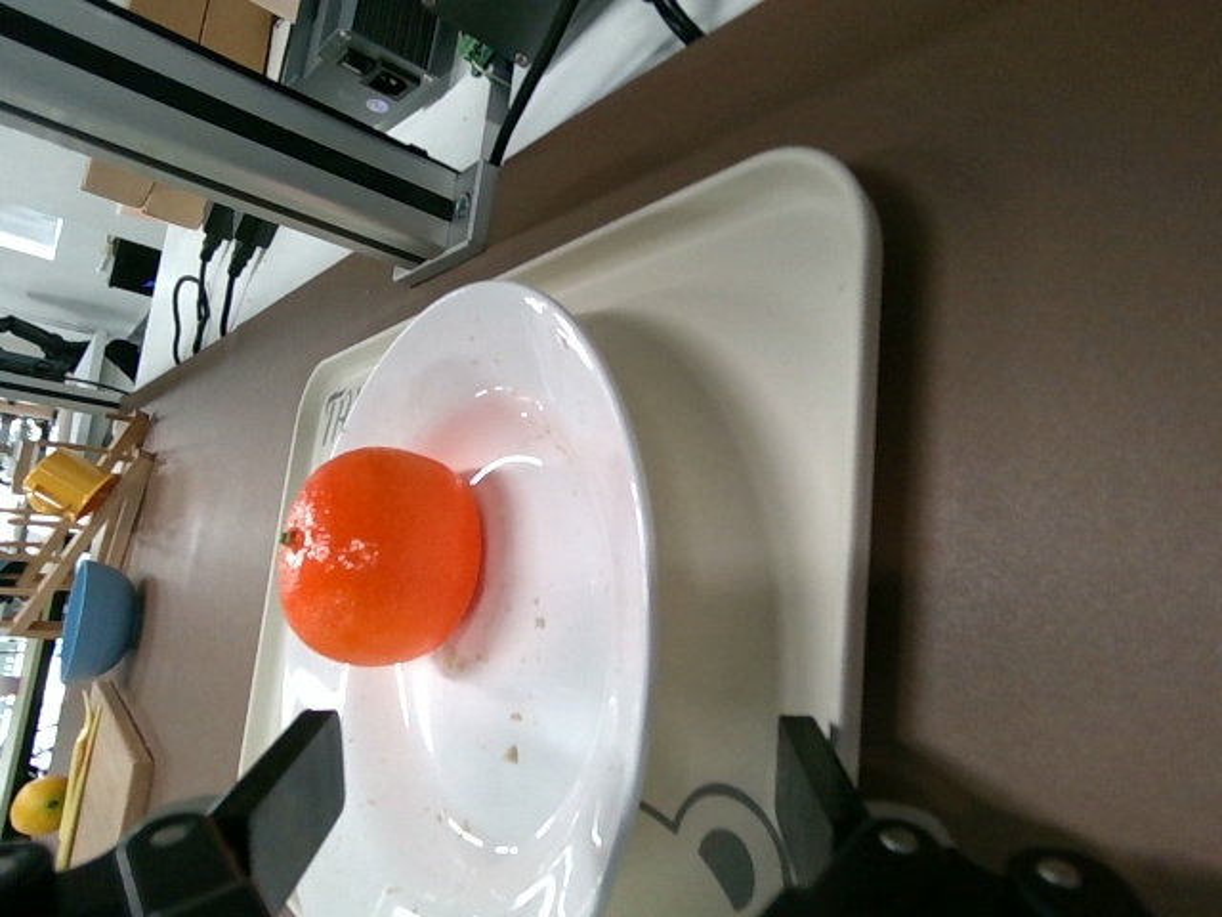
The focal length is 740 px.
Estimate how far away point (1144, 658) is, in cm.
11.8
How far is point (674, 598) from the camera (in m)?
0.19
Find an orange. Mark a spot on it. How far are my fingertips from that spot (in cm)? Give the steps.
Where the fingertips would meet: pixel (567, 730), depth ≈ 16.4 cm
Orange: pixel (379, 554), depth ≈ 22.8 cm
Forward = object depth - fingertip depth = 22.8 - 16.4 = 6.4 cm
Right of the fingertips ≈ -6.2 cm
Down from the fingertips ≈ -3.1 cm
Distance = √(forward² + right² + down²) = √(6.4² + (-6.2)² + (-3.1)²) = 9.4 cm
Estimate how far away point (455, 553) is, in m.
0.24
